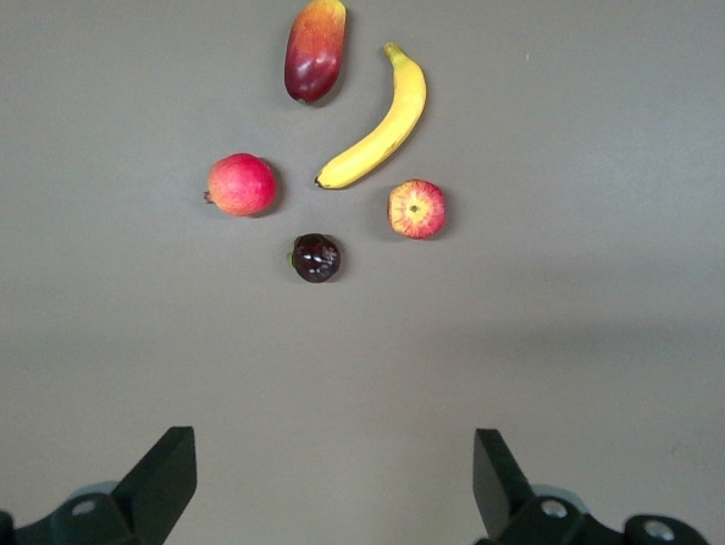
Prompt: Estimate how far from the lens the apple at [418, 209] is. I need it in cm. A rough figure will do. Answer in a sentence.
Response: The distance from the camera to the apple at [418, 209] is 54 cm.

Prompt: Which has the larger distance to the camera, the banana at [381, 125] or the point at [252, 483]? Answer in a sentence.
Response: Ranking the banana at [381, 125] and the point at [252, 483] by depth, the farther comes out as the point at [252, 483].

Prompt: How far into the scene is the fruits at [317, 259], counting from the camera? I need it in cm. A rough figure will do. Answer in a sentence.
Response: In this image, the depth of the fruits at [317, 259] is roughly 57 cm.

